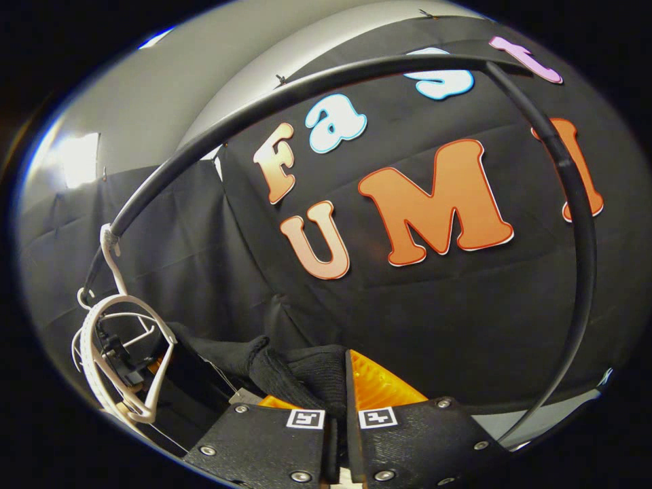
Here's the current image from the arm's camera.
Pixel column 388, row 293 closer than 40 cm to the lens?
No
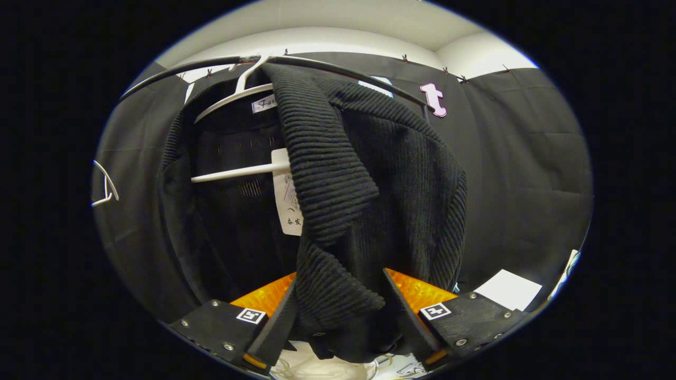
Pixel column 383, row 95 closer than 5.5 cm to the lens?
No
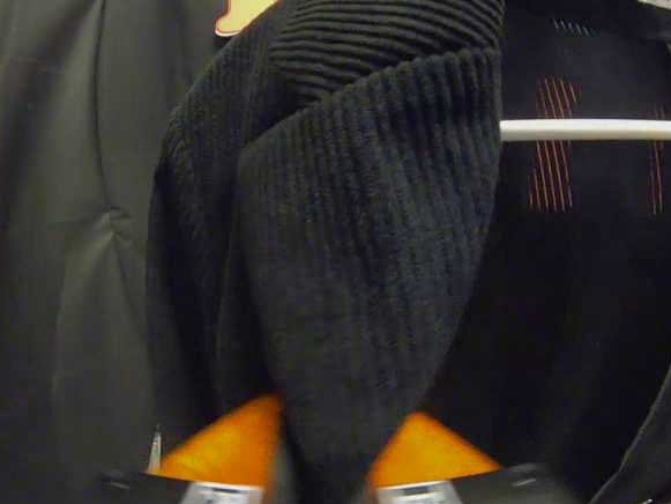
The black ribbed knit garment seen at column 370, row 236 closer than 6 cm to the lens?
No
